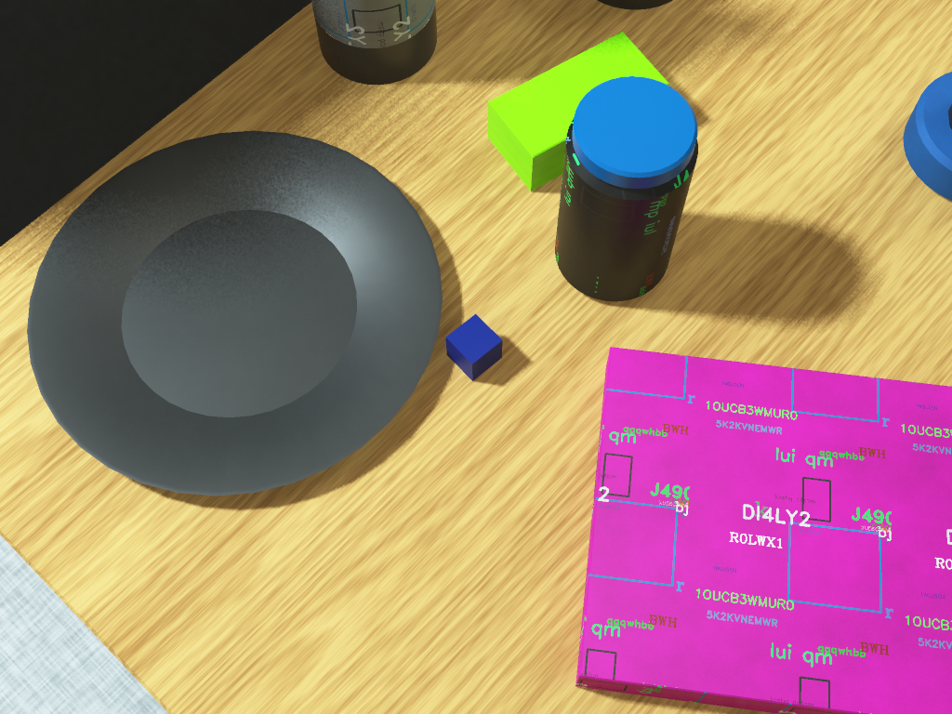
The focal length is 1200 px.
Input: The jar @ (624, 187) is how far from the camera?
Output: around 67.8 centimetres
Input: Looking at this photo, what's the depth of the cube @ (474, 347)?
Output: around 75.6 centimetres
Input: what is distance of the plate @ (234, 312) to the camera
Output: around 79.2 centimetres
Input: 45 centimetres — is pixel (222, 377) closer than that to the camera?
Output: no
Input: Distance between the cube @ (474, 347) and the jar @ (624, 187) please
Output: around 14.6 centimetres
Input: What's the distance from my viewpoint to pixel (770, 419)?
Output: around 72.8 centimetres
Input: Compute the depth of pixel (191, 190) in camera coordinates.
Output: around 82.7 centimetres
